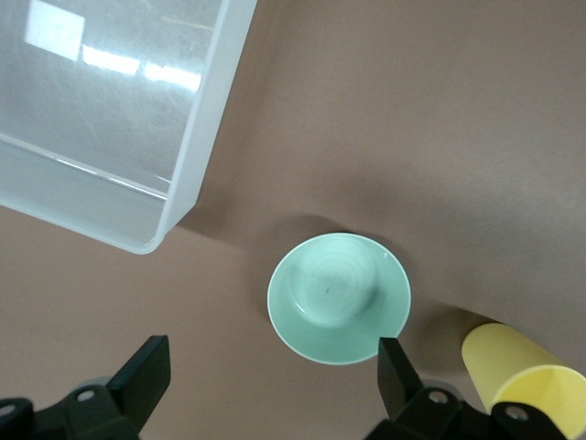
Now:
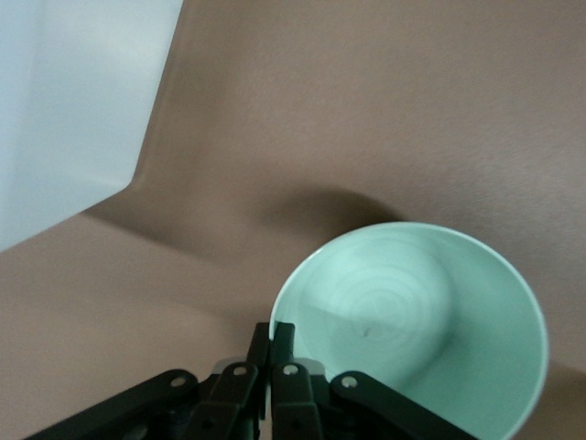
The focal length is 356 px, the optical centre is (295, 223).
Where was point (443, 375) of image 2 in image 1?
[370, 307]
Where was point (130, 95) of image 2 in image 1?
[201, 164]
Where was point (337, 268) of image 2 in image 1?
[308, 248]
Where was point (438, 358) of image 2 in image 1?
[368, 299]
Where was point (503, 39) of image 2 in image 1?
[388, 126]
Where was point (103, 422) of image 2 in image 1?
on the gripper
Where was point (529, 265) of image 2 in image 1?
[415, 244]
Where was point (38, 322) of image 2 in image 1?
[141, 283]
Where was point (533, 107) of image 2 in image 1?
[407, 159]
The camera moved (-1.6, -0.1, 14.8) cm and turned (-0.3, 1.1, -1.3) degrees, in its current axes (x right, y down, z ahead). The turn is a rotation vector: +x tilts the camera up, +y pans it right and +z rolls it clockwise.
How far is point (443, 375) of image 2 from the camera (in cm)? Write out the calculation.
Same point in image 1: (370, 307)
Lens distortion: small
Corrected for the turn = (370, 307) rotated by (0.3, -1.1, 1.3) degrees = (361, 306)
Parallax in x = 361 - 443 = -82 px
Pixels from centre = 361 - 295 = 66 px
Depth = (focal length · move right - pixels from centre · move ahead) / parallax = (356 · (-1.6) - 66 · 14.8) / (-82) = (-569.6 - 976.8) / (-82) = -1546.4 / (-82) = 18.9 cm
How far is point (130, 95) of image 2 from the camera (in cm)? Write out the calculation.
Same point in image 1: (201, 164)
Lens distortion: small
Corrected for the turn = (201, 164) rotated by (0.3, -1.1, 1.3) degrees = (195, 160)
Parallax in x = 195 - 130 = 65 px
Pixels from centre = 195 - 295 = -100 px
Depth = (focal length · move right - pixels from centre · move ahead) / parallax = (356 · (-1.6) - (-100) · 14.8) / 65 = (-569.6 - (-1480)) / 65 = 910.4 / 65 = 14.0 cm
